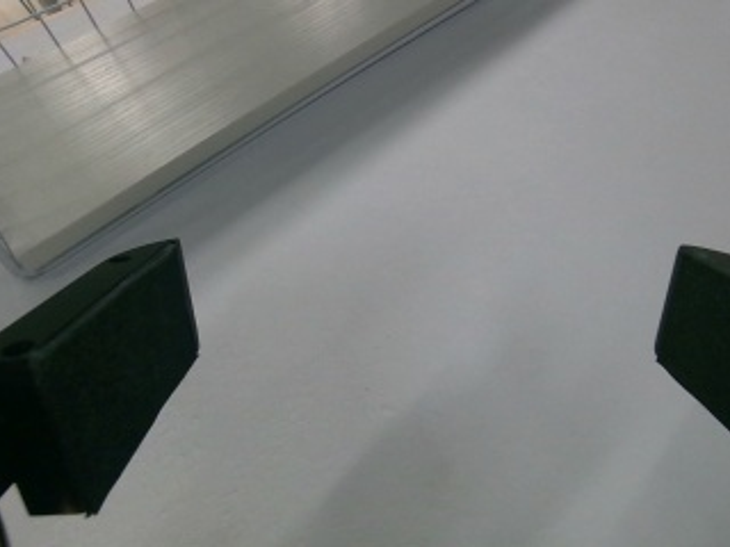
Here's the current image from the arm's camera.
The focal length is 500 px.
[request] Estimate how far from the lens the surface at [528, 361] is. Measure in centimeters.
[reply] 16.0cm.
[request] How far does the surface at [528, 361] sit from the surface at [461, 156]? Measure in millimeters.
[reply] 103mm.
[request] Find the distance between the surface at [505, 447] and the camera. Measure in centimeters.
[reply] 14.5cm.
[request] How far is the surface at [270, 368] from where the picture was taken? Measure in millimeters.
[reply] 172mm.
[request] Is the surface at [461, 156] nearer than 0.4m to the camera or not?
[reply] Yes.
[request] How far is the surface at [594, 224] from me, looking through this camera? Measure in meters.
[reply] 0.189m.
